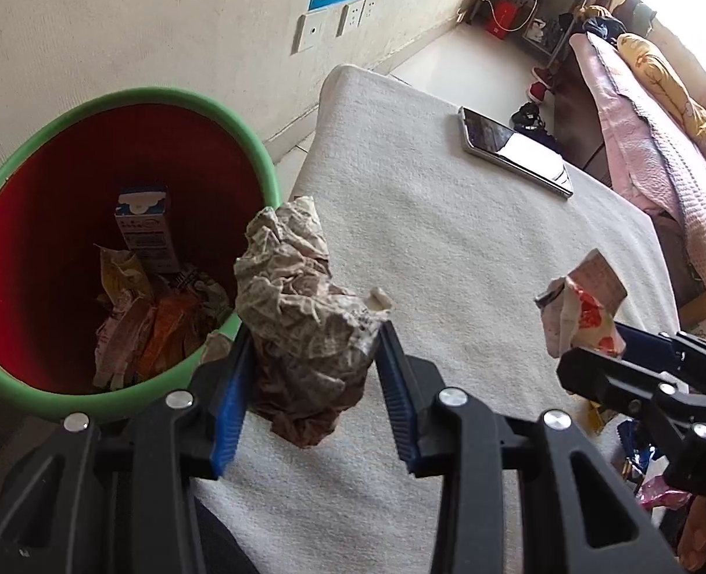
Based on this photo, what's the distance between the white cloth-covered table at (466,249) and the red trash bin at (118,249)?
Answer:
About 0.344 m apart.
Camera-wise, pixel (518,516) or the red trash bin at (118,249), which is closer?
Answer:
pixel (518,516)
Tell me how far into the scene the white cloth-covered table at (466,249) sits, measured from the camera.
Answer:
Roughly 0.282 m.
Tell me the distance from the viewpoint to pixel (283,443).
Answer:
0.183 m, roughly.
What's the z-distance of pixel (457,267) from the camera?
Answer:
Roughly 0.270 m.
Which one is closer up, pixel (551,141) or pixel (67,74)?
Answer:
Pixel (67,74), by the look of it.
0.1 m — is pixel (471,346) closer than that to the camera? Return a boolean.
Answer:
False
